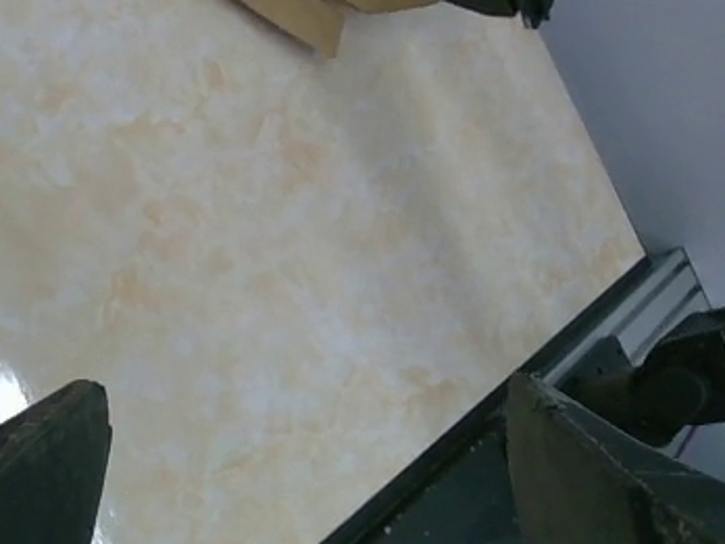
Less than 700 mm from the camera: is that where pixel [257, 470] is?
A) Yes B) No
A
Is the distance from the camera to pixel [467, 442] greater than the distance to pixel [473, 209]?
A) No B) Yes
A
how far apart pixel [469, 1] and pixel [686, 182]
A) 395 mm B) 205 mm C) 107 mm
A
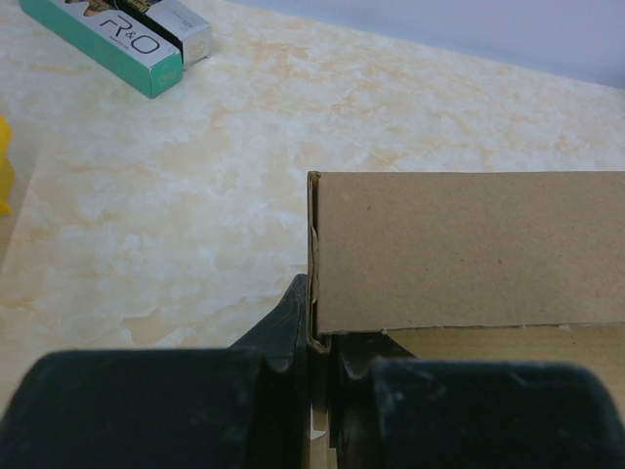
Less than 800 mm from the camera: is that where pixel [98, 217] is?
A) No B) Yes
B
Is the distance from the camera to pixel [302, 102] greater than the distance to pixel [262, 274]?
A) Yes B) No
A
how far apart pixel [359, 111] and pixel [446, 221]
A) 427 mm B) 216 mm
A
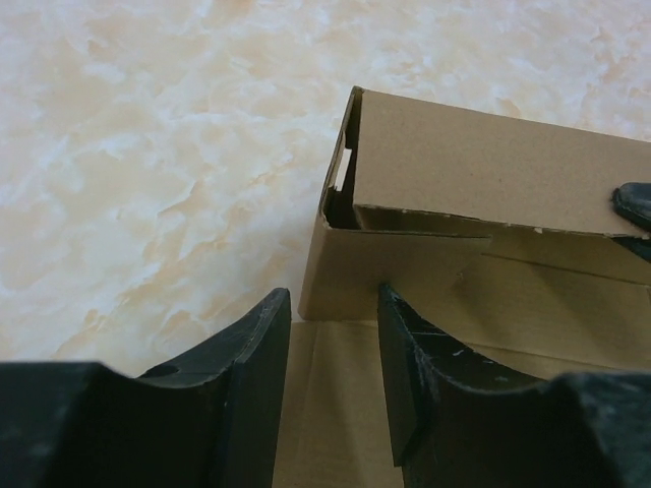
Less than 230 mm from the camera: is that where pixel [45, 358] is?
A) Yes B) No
A
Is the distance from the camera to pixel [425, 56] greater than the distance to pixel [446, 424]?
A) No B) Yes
B
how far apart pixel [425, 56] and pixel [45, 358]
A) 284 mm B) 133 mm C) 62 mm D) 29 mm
A
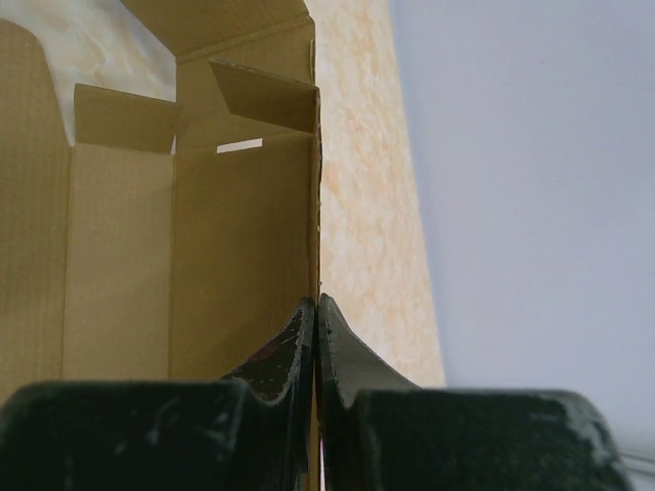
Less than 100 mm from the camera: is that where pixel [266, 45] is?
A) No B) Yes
A
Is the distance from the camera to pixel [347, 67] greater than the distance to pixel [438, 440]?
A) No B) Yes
B
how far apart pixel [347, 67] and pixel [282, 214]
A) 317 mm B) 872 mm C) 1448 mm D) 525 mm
A
